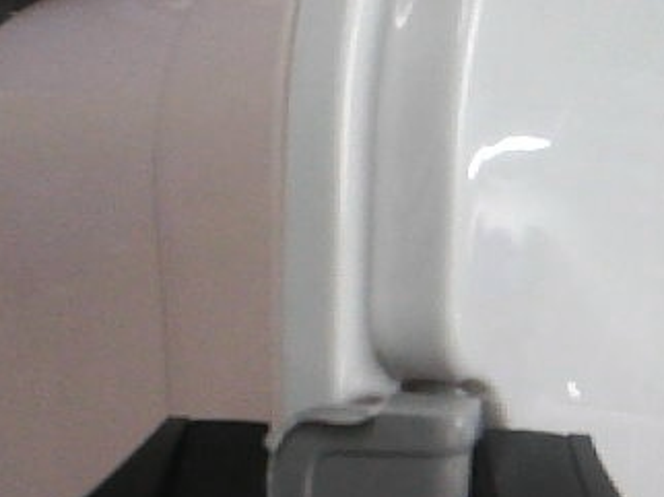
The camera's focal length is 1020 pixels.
Relative to the camera, the white bin at (x=627, y=207) sits at a depth of 144 millimetres.
Relative to the camera, the point at (x=304, y=370) sits at a depth of 117 millimetres.
Relative to the camera, the point at (x=54, y=312) sits at a depth of 165 millimetres.
Relative to the camera, the point at (x=535, y=386) sits at a depth of 129 millimetres.
Relative to the camera, the point at (x=166, y=112) sits at a depth of 142 millimetres.
Relative to the camera, the point at (x=436, y=199) sits at a depth of 113 millimetres.
In camera coordinates, the point at (x=234, y=343) has a depth of 133 millimetres.
